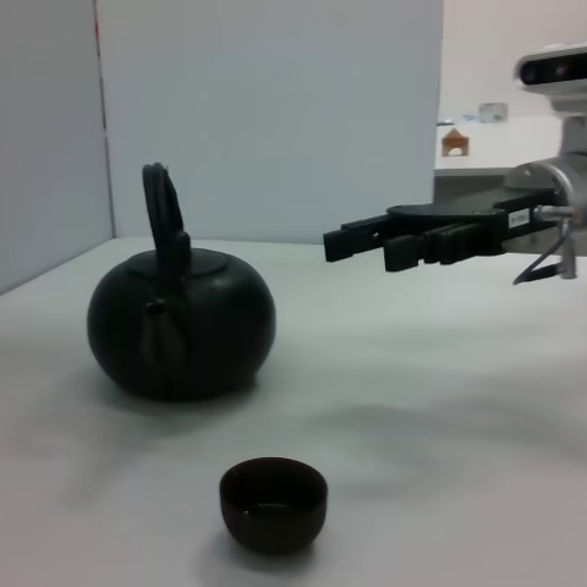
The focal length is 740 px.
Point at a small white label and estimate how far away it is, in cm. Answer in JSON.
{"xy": [516, 219], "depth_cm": 41.5}
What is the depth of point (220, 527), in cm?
37.1
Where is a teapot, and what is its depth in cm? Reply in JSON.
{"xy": [182, 317], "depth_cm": 46.7}
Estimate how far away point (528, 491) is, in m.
0.389
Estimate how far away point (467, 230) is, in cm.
40.6
